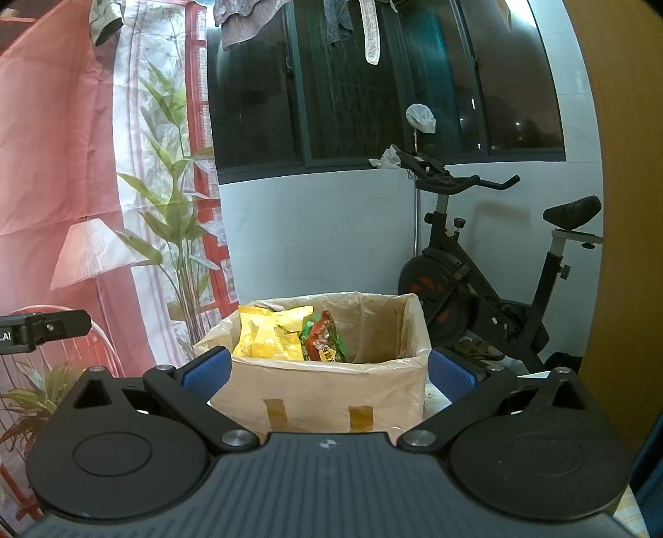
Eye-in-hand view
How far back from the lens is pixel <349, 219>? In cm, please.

That's 155.3 centimeters.

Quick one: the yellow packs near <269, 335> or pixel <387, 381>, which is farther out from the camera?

The yellow packs near <269, 335> is farther.

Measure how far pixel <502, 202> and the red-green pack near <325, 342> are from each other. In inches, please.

I get 49.8 inches.

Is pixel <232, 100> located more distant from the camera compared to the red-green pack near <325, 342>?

Yep.

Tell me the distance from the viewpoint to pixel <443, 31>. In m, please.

Depth: 1.407 meters.

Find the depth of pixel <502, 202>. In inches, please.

I'd say 50.9 inches.

